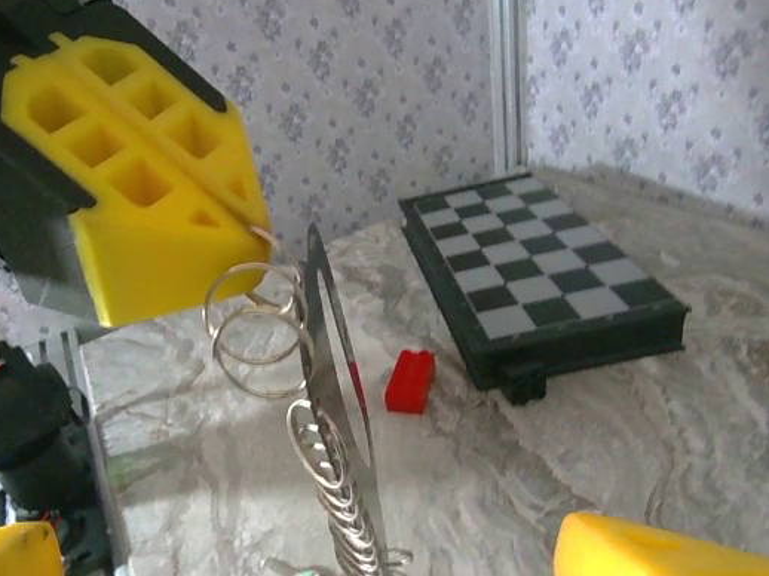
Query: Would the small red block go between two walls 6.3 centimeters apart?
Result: Yes.
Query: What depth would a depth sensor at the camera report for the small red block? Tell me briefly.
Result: Close to 49.7 centimeters.
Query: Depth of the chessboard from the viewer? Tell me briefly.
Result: It's roughly 53.0 centimeters from the lens.
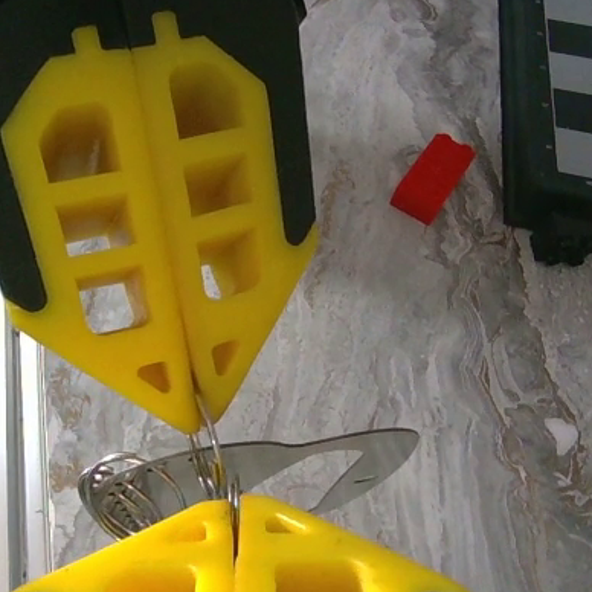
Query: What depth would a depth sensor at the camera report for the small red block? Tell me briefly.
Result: Close to 40.0 centimeters.
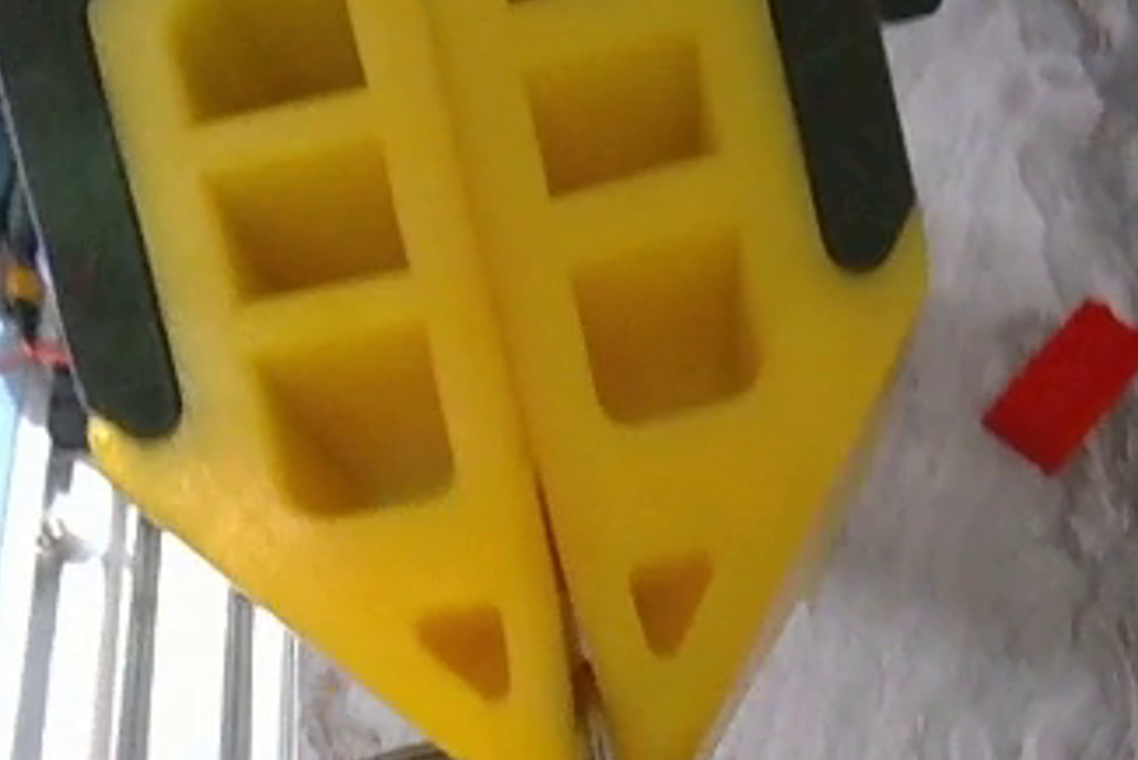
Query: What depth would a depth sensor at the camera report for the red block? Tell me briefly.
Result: Close to 48.6 centimeters.
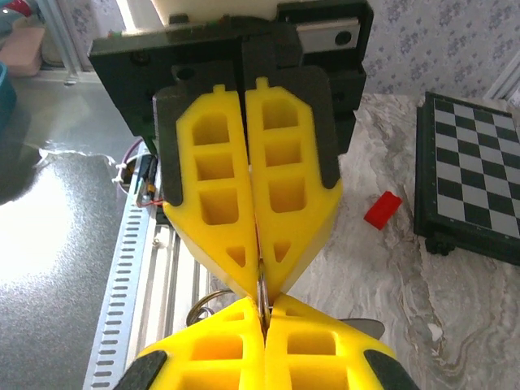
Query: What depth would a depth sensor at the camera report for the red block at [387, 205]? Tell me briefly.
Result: Close to 50.3 centimeters.
